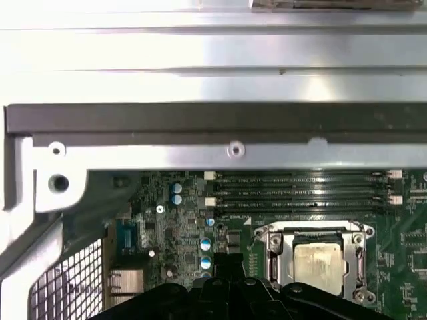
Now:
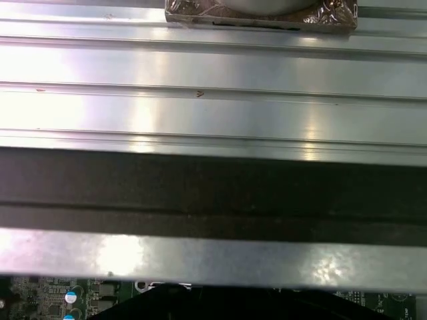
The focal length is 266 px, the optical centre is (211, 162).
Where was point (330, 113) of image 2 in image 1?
[395, 83]
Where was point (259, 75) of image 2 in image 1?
[334, 52]
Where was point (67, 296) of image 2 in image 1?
[202, 244]
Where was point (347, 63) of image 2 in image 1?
[411, 37]
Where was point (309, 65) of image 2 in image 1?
[377, 41]
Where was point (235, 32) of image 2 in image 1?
[311, 14]
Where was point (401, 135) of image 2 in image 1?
out of view
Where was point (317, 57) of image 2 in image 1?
[384, 33]
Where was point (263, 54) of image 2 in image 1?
[336, 33]
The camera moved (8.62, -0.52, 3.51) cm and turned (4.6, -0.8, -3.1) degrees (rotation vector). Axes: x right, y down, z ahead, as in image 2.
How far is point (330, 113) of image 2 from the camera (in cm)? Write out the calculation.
Match in image 1: (395, 83)
Lens distortion: small
With the camera's turn undone = (395, 83) rotated by (-4.6, 0.8, 3.1) degrees = (400, 115)
Parallax in x = 400 - 330 = 70 px
Pixels from centre = 400 - 211 = 189 px
Depth = (focal length * move right - pixels from centre * move ahead) / parallax = (266 * 8.62 - 189 * 3.51) / 70 = (2292.92 - 663.39) / 70 = 1629.53 / 70 = 23.3 cm
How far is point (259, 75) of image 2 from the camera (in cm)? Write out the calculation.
Match in image 1: (334, 52)
Lens distortion: small
With the camera's turn undone = (334, 52) rotated by (-4.6, 0.8, 3.1) degrees = (340, 82)
Parallax in x = 340 - 259 = 81 px
Pixels from centre = 340 - 211 = 129 px
Depth = (focal length * move right - pixels from centre * move ahead) / parallax = (266 * 8.62 - 129 * 3.51) / 81 = (2292.92 - 452.79) / 81 = 1840.13 / 81 = 22.7 cm
